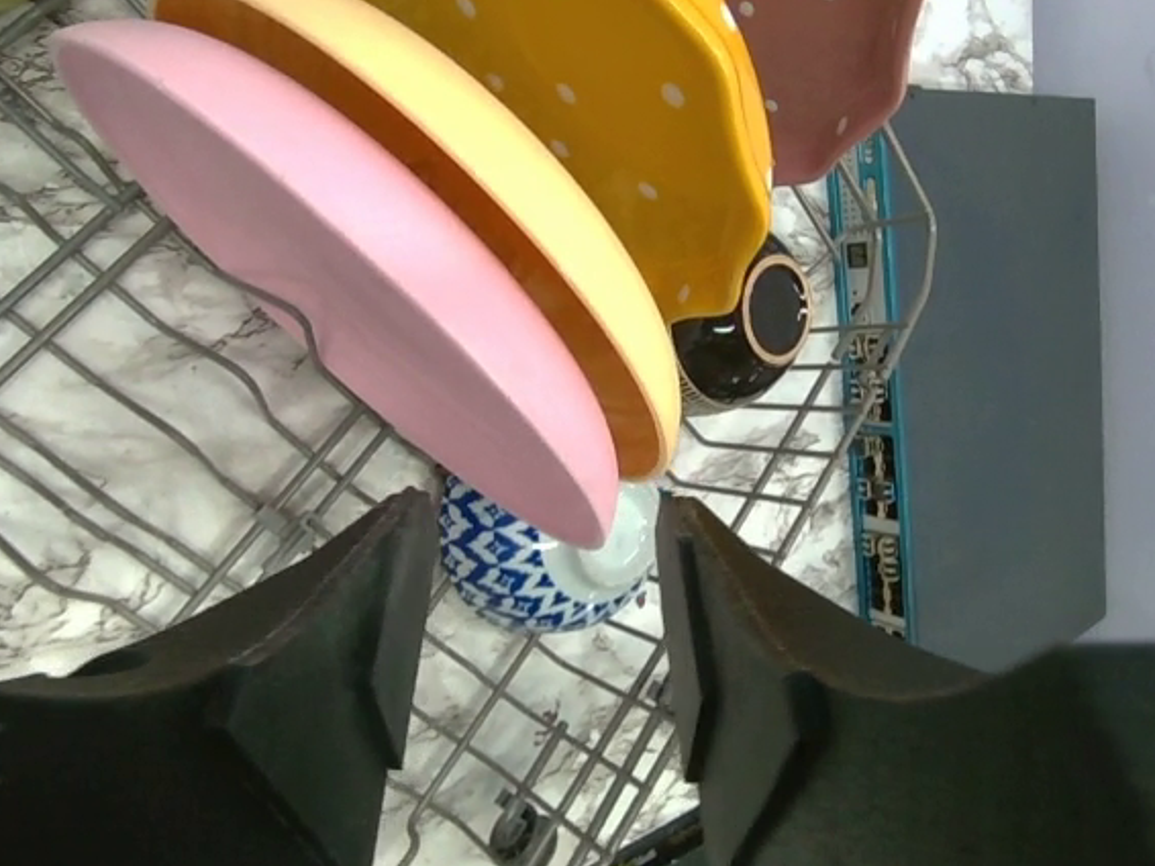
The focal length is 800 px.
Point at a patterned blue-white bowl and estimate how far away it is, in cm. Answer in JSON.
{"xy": [525, 581], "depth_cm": 34.0}
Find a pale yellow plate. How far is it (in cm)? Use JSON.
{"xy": [290, 19], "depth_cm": 16.2}
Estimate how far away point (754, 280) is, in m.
0.379
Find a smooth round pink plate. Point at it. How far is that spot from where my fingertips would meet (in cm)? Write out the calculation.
Where the fingertips would meet: pixel (544, 513), depth ≈ 14.9 cm
Smooth round pink plate: pixel (280, 188), depth ≈ 14.6 cm
Forward = object depth - fingertip depth = 14.6 - 14.9 = -0.3 cm
Right of the fingertips ≈ -4.8 cm
Down from the fingertips ≈ -6.0 cm
Total distance = √(forward² + right² + down²) = √((-0.3)² + (-4.8)² + (-6.0)²) = 7.7 cm
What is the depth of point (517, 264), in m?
0.179
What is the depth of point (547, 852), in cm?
38.4
